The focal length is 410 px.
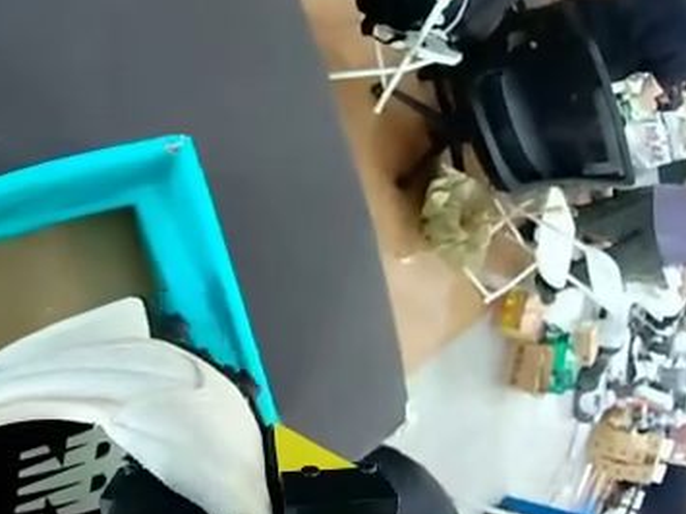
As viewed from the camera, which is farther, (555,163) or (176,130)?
(555,163)

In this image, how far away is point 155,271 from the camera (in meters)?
0.28

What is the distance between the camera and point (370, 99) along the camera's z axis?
1.50 meters

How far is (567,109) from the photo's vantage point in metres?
1.11

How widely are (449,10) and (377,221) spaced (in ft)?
2.67

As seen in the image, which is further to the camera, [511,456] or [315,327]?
[511,456]

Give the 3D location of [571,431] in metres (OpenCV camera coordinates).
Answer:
(2.187, 1.519, 3.094)

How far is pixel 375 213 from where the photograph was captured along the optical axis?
1.49m

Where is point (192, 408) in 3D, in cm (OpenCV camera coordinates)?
(-3.3, 3.5, 8.4)

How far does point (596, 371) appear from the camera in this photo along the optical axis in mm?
3052

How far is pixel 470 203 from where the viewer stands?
1.64 m

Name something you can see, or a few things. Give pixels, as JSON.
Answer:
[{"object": "shoe", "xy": [26, 437]}]

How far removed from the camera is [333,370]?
15.78 inches

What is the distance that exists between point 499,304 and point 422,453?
85.0 cm

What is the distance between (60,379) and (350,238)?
354mm

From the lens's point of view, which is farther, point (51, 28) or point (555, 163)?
point (555, 163)

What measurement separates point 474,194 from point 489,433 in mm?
1305

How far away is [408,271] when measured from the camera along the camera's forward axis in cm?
158.9
